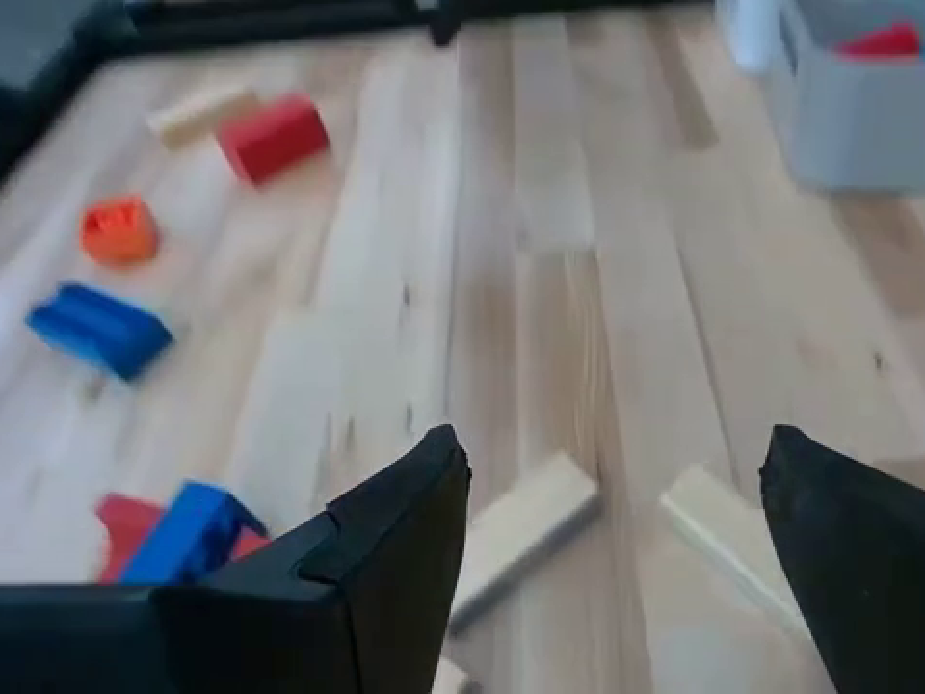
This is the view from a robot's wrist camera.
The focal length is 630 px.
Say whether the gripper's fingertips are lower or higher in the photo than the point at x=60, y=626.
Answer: Higher.
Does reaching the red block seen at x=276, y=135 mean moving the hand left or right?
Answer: Left.
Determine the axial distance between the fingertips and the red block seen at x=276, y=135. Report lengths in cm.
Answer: Roughly 32.8 centimetres.
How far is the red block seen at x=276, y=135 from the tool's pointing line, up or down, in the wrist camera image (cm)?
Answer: Up by 5.0 centimetres.
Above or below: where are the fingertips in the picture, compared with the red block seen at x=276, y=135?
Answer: Below.
